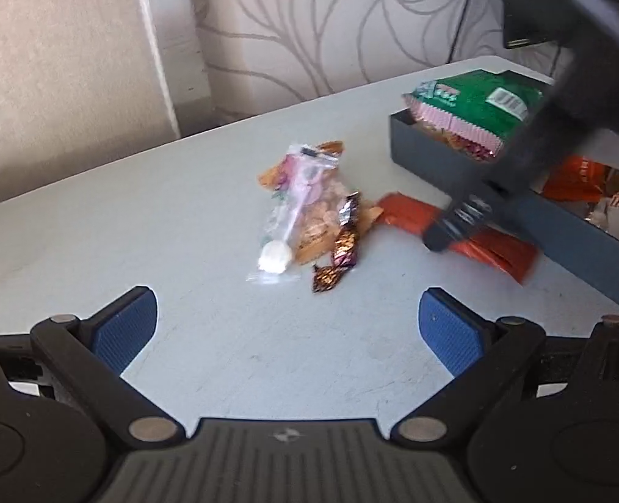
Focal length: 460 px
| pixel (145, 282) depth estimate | 0.303 meters |
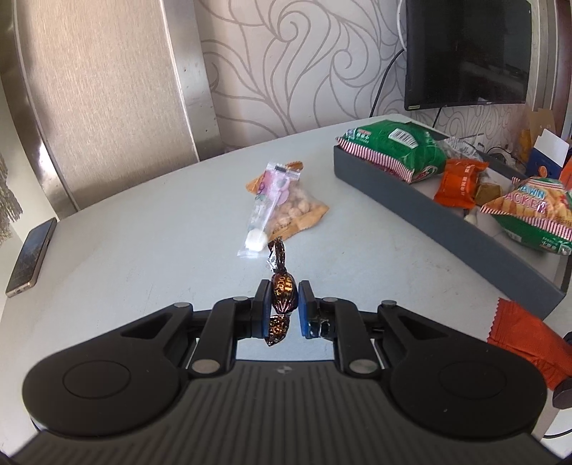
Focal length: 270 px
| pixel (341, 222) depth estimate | 0.274 meters |
